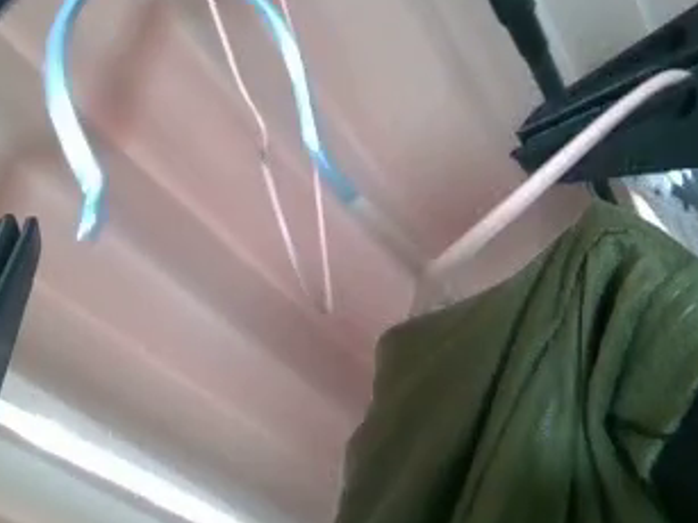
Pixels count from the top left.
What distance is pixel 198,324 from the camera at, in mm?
830
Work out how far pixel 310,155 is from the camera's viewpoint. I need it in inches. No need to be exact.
34
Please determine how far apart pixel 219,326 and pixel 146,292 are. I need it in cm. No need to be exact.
11
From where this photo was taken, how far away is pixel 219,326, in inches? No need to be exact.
33
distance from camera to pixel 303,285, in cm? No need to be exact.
93
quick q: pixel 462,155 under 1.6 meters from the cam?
Yes.
